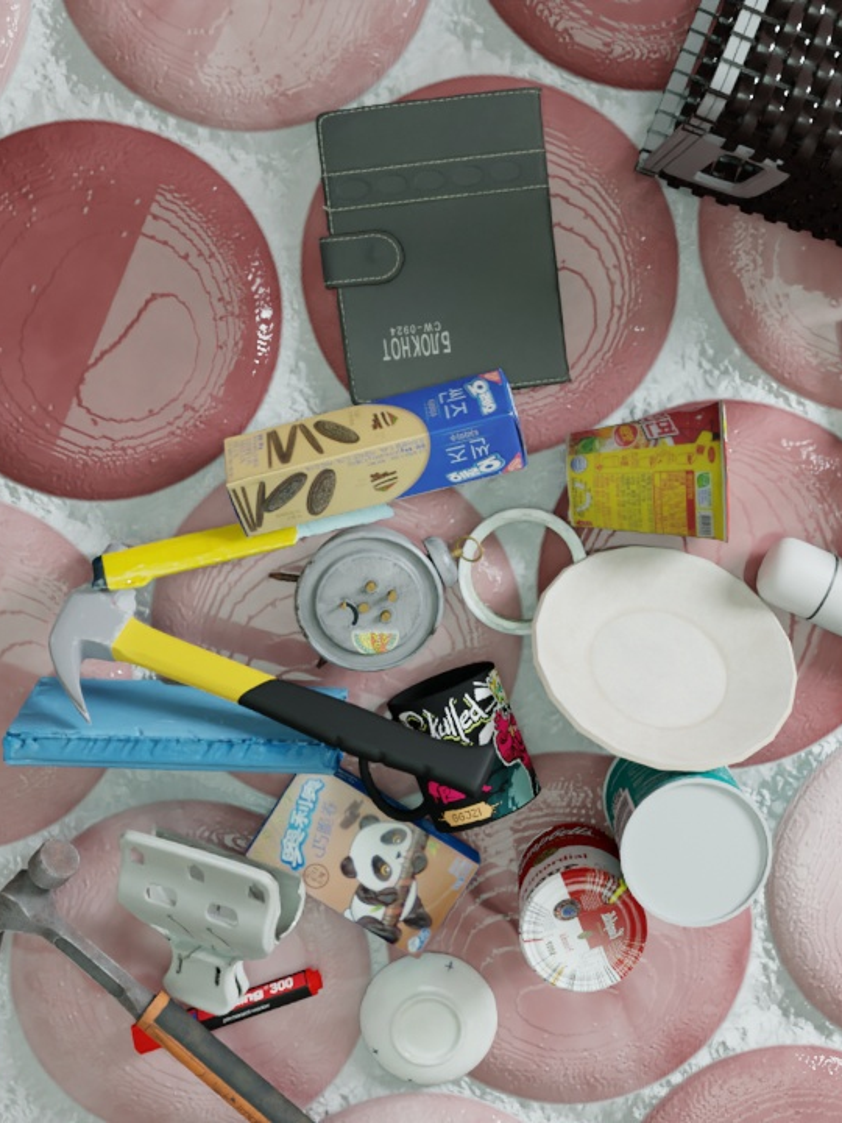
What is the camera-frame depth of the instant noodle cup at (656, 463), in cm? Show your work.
Opposite edges: (567, 471), (725, 471)
True size across the line of sight ≈ 11.2 cm
Size in pixels = 725 − 567 = 158 px
Focal length ≈ 1430 px
Depth = focal length × true size / size in pixels = 1430 × 11.2 / 158 = 101.4 cm
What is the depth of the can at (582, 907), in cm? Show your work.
Opposite edges: (580, 822), (581, 992)
True size across the line of sight ≈ 12.1 cm
Size in pixels = √((581 − 580)² + (992 − 822)²) = 170 px
Depth = focal length × true size / size in pixels = 1430 × 12.1 / 170 = 101.8 cm
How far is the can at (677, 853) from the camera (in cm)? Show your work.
Opposite edges: (612, 835), (769, 835)
True size across the line of sight ≈ 11.1 cm
Size in pixels = 769 − 612 = 157 px
Depth = focal length × true size / size in pixels = 1430 × 11.1 / 157 = 101.1 cm
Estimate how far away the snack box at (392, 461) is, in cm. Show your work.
Opposite edges: (228, 492), (519, 419)
True size across the line of sight ≈ 21.0 cm
Size in pixels = √((519 − 228)² + (492 − 419)²) = 300 px
Depth = focal length × true size / size in pixels = 1430 × 21.0 / 300 = 100.1 cm
